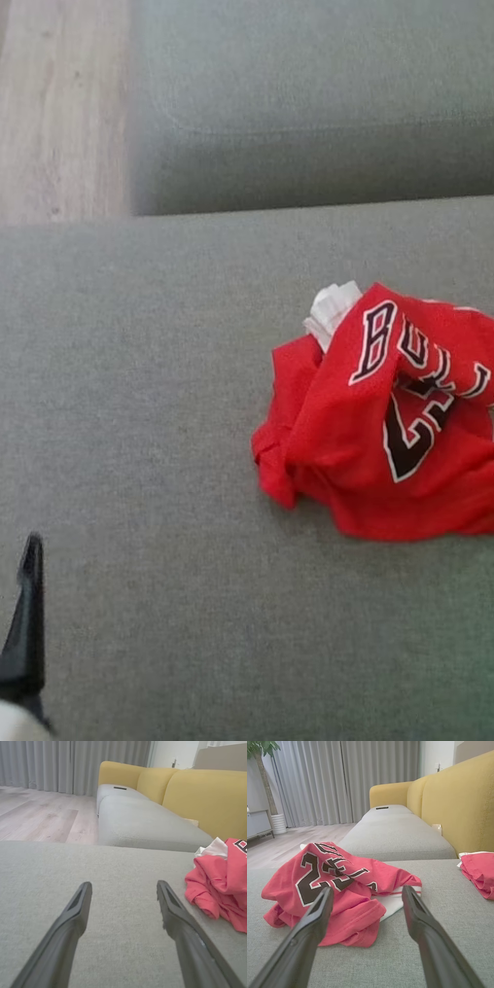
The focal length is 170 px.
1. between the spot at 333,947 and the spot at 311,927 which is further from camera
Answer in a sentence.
Ranking the spot at 333,947 and the spot at 311,927 by depth, the farther comes out as the spot at 333,947.
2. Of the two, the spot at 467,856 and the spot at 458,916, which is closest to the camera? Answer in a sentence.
Between the spot at 467,856 and the spot at 458,916, the one closer to the camera is the spot at 458,916.
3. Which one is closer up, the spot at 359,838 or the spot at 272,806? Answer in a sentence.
From the camera's viewpoint, the closer of the spot at 359,838 and the spot at 272,806 is the spot at 359,838.
